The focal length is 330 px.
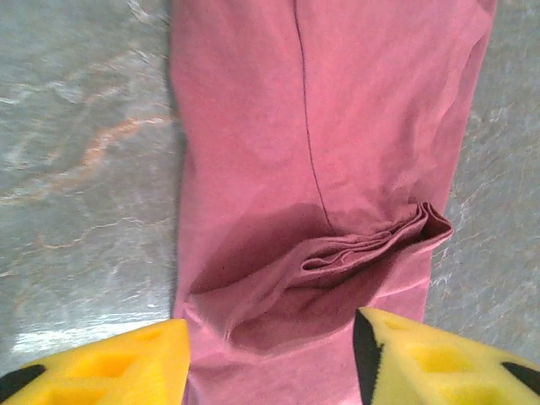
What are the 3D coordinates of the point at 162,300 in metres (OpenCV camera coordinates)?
(-0.060, 0.057, 0.192)

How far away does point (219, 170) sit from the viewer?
0.17m

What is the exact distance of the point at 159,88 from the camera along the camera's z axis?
6.27 inches

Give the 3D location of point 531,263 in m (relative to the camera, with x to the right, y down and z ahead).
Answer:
(0.313, 0.071, 0.388)

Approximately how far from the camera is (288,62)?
0.582ft

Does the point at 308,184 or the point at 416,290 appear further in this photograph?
the point at 416,290

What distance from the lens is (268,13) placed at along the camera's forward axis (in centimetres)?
17.1

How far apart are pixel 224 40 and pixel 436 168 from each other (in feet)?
0.62

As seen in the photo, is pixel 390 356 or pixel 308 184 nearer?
pixel 390 356

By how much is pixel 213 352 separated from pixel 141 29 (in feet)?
0.59

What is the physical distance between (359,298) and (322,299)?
2.2cm

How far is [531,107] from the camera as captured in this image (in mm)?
300

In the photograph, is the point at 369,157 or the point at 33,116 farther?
the point at 369,157

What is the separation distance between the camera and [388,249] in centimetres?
22.9

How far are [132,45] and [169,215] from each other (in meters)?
0.08

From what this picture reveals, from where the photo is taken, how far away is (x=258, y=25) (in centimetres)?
17.1

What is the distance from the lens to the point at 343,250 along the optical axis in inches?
8.36

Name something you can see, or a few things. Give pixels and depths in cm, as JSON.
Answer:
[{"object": "ridge", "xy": [371, 249], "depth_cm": 22.1}]
